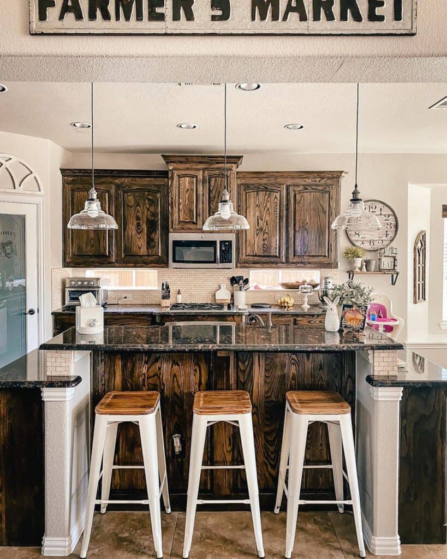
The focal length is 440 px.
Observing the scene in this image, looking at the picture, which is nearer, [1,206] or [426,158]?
[1,206]

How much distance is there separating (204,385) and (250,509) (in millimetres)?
799

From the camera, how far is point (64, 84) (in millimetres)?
3102

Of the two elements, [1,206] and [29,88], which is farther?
[1,206]

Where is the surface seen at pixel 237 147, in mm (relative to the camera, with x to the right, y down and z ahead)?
(160, -1483, 4926)

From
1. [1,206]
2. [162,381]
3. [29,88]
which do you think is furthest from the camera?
[1,206]

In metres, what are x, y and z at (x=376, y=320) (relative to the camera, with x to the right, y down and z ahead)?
(1.47, 0.40, 4.20)

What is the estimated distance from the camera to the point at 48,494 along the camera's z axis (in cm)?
228

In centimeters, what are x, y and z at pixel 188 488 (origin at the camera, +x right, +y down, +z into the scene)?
(-18, 105, 219)

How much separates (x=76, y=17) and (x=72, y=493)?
225 centimetres

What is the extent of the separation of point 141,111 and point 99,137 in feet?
3.48

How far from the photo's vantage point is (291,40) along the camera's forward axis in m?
1.60

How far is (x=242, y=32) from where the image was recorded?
1588 mm

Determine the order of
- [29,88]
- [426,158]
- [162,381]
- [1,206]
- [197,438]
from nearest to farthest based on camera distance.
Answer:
[197,438] < [162,381] < [29,88] < [1,206] < [426,158]

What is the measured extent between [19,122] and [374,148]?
12.2ft

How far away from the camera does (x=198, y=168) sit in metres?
4.79

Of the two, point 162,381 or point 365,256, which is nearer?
point 162,381

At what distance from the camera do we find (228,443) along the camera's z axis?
267 centimetres

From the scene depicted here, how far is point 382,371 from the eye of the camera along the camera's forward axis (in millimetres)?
2355

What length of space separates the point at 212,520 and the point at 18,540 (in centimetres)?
105

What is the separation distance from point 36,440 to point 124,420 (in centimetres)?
52

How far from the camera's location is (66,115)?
3.80 metres

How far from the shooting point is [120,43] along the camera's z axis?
63.0 inches
